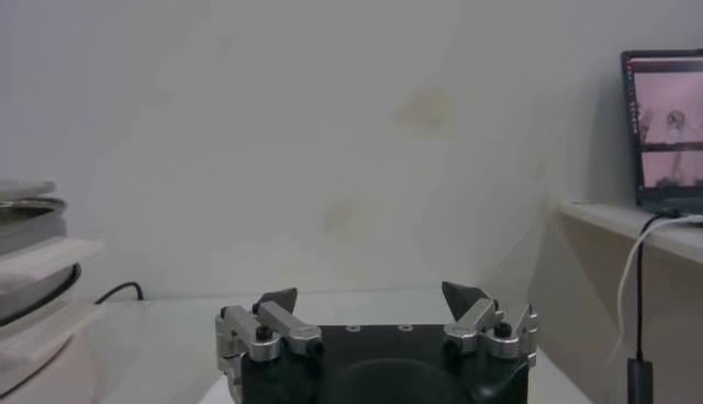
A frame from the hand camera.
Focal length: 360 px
please estimate depth for the spot at (524, 260)
Measure in inches. Roughly is fine. 27
please estimate depth for the spot at (406, 21)
Measure in inches. Roughly is fine. 22
please estimate depth for the spot at (299, 63)
Measure in inches. Roughly is fine. 22
please estimate depth for the spot at (80, 325)
Measure in inches. Roughly is fine. 12
please estimate depth for the spot at (470, 210)
Measure in inches. Roughly is fine. 26
please estimate depth for the spot at (287, 18)
Measure in inches. Roughly is fine. 22
